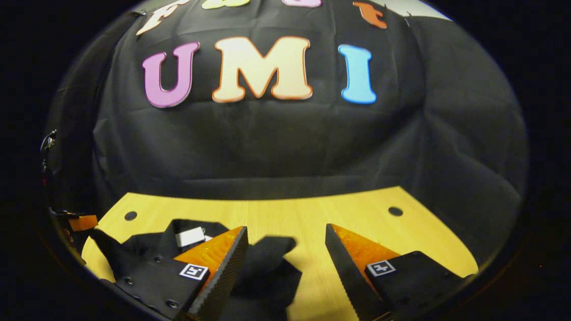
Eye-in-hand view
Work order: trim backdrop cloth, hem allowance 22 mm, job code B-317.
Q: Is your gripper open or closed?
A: My gripper is open, with a wide gap between its two fingers.
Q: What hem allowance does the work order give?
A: The work order gives a hem allowance of 22 mm.
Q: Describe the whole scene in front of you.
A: A pale wooden tabletop stands in front of a black cloth backdrop decorated with colourful letters, including a purple U, a cream M with an orange edge and a blue I. My two black and orange gripper fingers, each with a small square marker, reach in from the bottom. A dark shape and a small white item are visible near the left finger.
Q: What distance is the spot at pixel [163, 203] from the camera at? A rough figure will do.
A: 411 mm
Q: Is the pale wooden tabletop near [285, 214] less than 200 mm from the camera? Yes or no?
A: No
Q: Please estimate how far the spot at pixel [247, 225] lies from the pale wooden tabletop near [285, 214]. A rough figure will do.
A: 107 mm
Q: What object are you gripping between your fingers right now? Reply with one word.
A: Nothing
